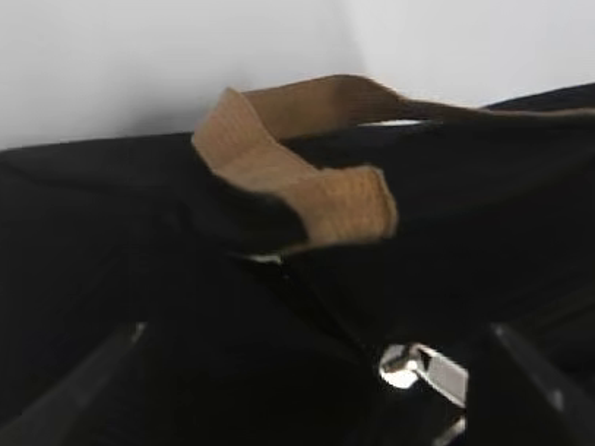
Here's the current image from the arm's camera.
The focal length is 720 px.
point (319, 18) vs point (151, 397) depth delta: 27.0 cm
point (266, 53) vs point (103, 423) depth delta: 27.4 cm
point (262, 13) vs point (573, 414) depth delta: 27.7 cm
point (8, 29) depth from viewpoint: 30.5 cm
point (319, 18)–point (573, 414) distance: 32.3 cm
